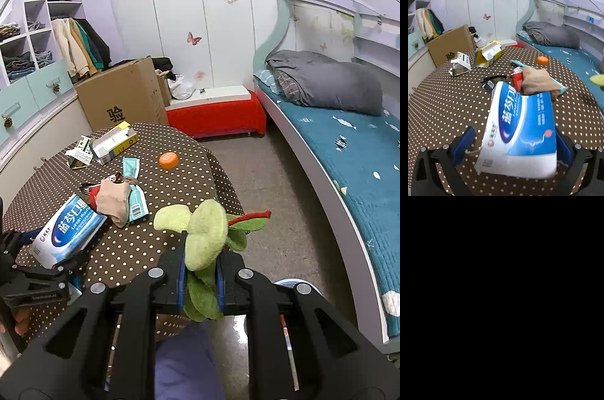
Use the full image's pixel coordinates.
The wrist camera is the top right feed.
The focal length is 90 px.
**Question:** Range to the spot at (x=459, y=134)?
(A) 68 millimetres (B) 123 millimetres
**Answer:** (B) 123 millimetres

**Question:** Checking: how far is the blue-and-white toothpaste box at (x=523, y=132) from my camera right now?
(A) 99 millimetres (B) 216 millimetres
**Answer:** (A) 99 millimetres

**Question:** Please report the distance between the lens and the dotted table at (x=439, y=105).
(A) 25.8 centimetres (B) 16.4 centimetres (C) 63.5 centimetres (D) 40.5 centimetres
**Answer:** (B) 16.4 centimetres

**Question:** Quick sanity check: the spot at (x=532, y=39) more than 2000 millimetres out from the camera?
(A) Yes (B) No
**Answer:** (B) No

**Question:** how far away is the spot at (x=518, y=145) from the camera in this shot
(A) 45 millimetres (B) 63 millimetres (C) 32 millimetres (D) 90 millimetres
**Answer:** (D) 90 millimetres

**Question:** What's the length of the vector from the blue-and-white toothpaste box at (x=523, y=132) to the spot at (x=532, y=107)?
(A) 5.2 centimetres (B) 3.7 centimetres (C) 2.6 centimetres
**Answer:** (B) 3.7 centimetres

